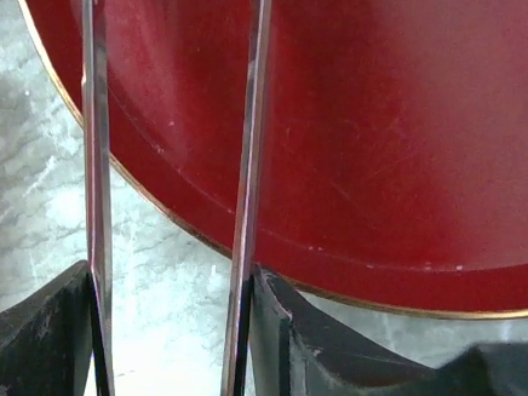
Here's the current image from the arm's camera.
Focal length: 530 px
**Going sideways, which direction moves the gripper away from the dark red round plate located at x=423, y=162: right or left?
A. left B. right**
A

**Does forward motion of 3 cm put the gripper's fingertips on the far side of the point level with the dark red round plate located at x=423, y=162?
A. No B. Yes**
A

